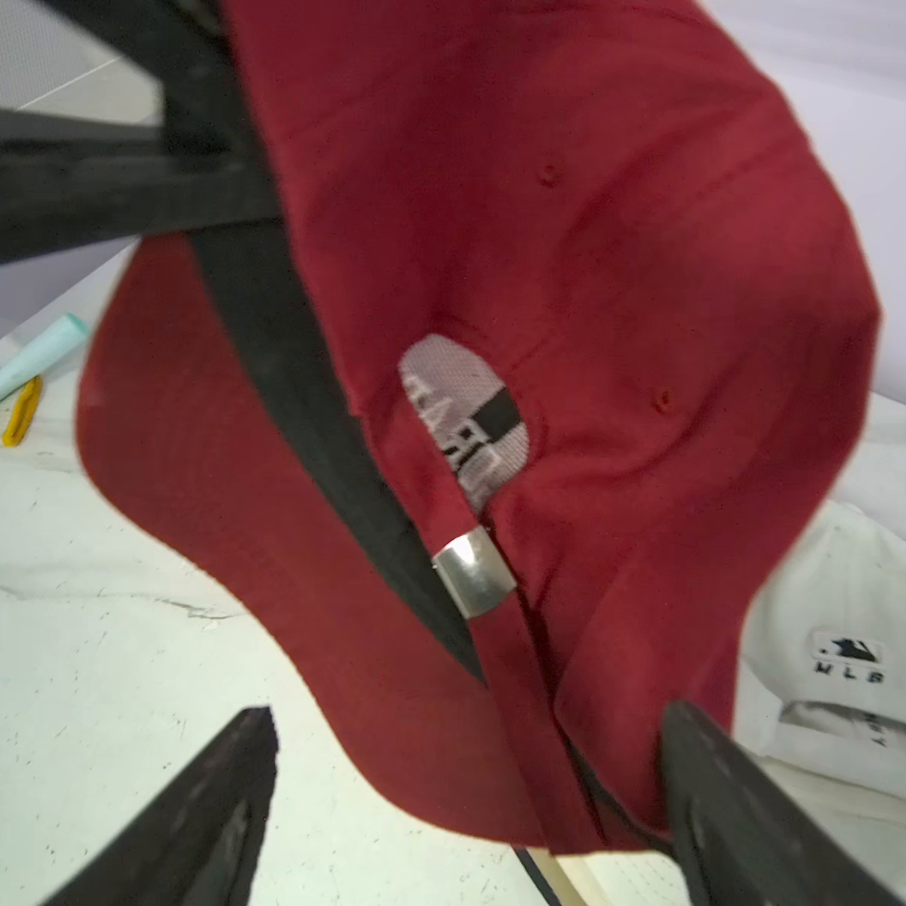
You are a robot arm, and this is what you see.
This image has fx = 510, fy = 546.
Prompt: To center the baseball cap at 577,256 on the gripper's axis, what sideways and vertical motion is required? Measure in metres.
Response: Move the gripper 0.030m right and 0.068m up.

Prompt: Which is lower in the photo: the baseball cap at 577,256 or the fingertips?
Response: In the photo, the fingertips appear lower than the baseball cap at 577,256.

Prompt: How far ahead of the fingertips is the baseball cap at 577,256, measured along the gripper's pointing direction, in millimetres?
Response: 81mm from the fingertips.

